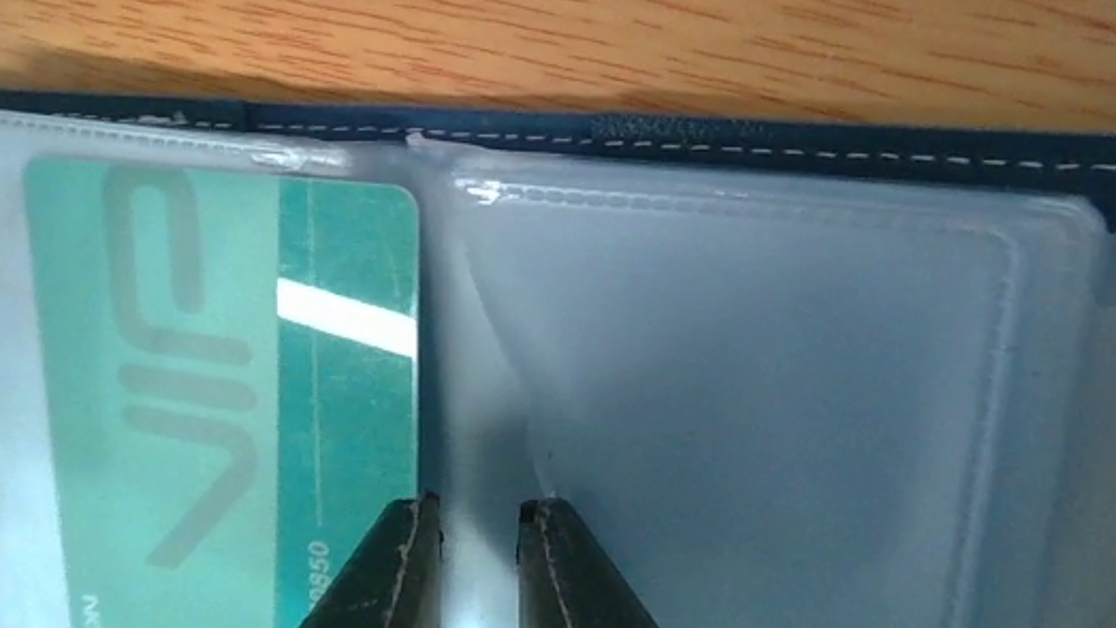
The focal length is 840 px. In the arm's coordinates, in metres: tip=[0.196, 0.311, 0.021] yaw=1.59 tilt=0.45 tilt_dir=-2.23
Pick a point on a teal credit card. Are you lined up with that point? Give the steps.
Teal credit card: pixel (231, 315)
Where the gripper would land: (490, 529)
Offset right in the picture ≈ -0.031 m
Offset up in the picture ≈ 0.025 m
Picture right, in the arm's axes = (cos(yaw), sin(yaw)) = (cos(1.59), sin(1.59)) = (-0.019, 1.000)
Picture up, in the arm's axes = (-sin(yaw), cos(yaw)) = (-1.000, -0.019)
Move = offset right × picture right + offset up × picture up = -0.031 × (-0.019, 1.000) + 0.025 × (-1.000, -0.019) = (-0.024, -0.031) m
Goal = tip + move = (0.196, 0.311) + (-0.024, -0.031) = (0.172, 0.280) m
Length of the move = √((-0.024)² + (-0.031)²) = 0.039 m
Lined up (within 0.02 m)? 0.039 ≥ 0.02, so no
